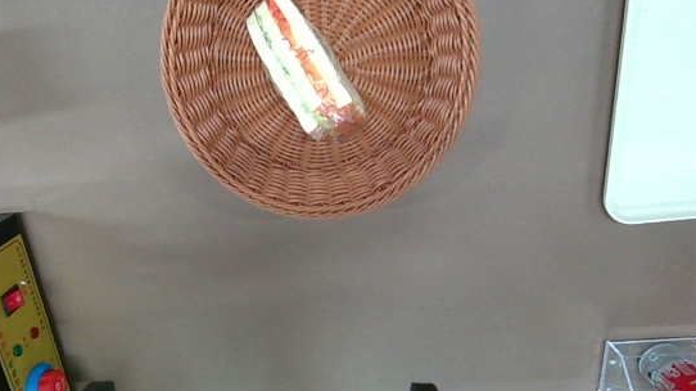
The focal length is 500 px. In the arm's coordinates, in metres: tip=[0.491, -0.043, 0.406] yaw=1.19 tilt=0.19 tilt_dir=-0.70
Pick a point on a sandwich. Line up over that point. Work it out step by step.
Sandwich: pixel (303, 59)
Going straight down, the gripper lands at: (312, 152)
Gap right in the image ≈ -0.003 m
Gap up in the image ≈ 0.097 m
Image right, in the arm's axes = (cos(yaw), sin(yaw)) = (cos(1.19), sin(1.19)) = (0.372, 0.928)
Image up, in the arm's axes = (-sin(yaw), cos(yaw)) = (-0.928, 0.372)
Move = gap right × image right + gap up × image up = -0.003 × (0.372, 0.928) + 0.097 × (-0.928, 0.372) = (-0.091, 0.033) m
Target = tip + move = (0.491, -0.043) + (-0.091, 0.033) = (0.400, -0.010) m
Length of the move = √((-0.091)² + 0.033²) = 0.097 m
Lined up already (within 0.02 m)? 0.097 ≥ 0.02, so no
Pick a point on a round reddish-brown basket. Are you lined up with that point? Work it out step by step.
Round reddish-brown basket: pixel (211, 132)
Going straight down, the gripper lands at: (312, 152)
Gap right in the image ≈ -0.102 m
Gap up in the image ≈ 0.025 m
Image right, in the arm's axes = (cos(yaw), sin(yaw)) = (cos(1.19), sin(1.19)) = (0.372, 0.928)
Image up, in the arm's axes = (-sin(yaw), cos(yaw)) = (-0.928, 0.372)
Move = gap right × image right + gap up × image up = -0.102 × (0.372, 0.928) + 0.025 × (-0.928, 0.372) = (-0.061, -0.085) m
Target = tip + move = (0.491, -0.043) + (-0.061, -0.085) = (0.430, -0.128) m
Length of the move = √((-0.061)² + (-0.085)²) = 0.105 m
Lined up (within 0.02 m)? 0.105 ≥ 0.02, so no
